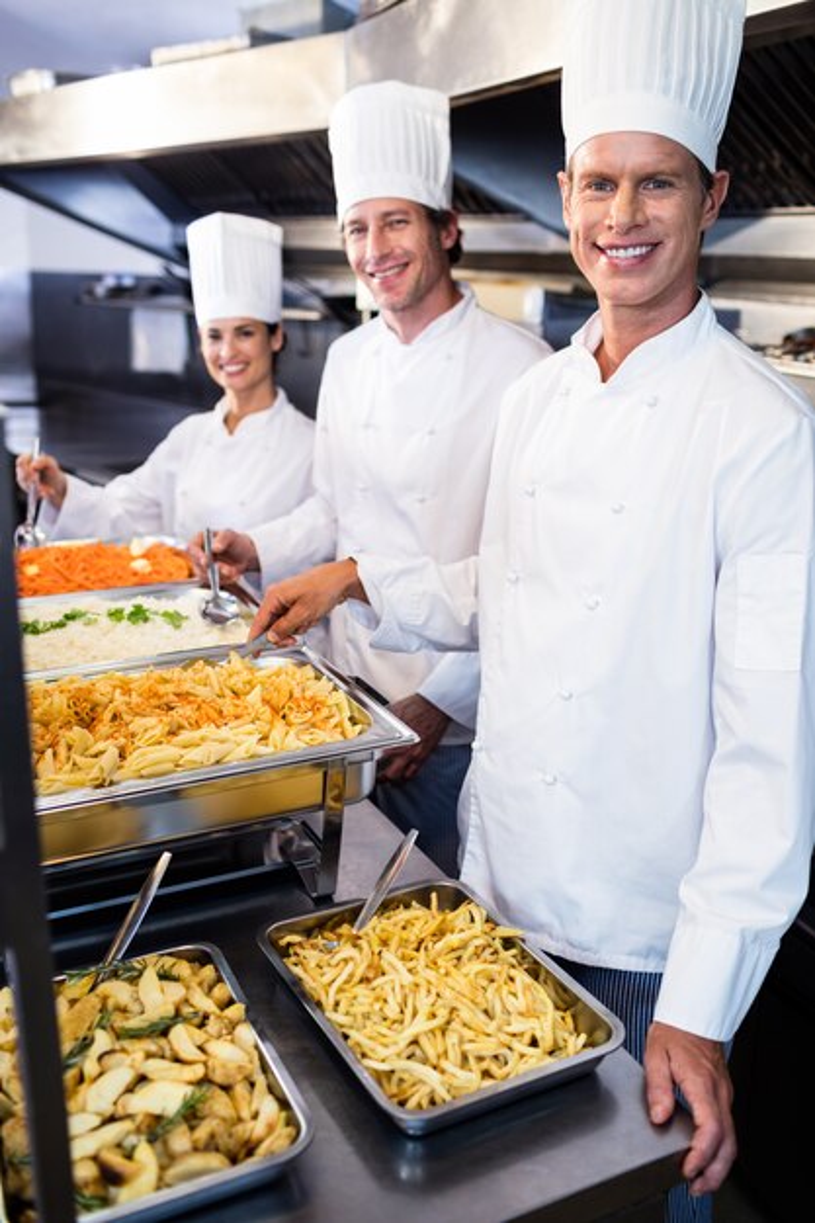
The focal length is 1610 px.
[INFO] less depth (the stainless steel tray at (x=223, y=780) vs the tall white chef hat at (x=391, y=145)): stainless steel tray
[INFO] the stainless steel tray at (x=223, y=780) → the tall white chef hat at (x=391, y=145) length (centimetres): 134.5
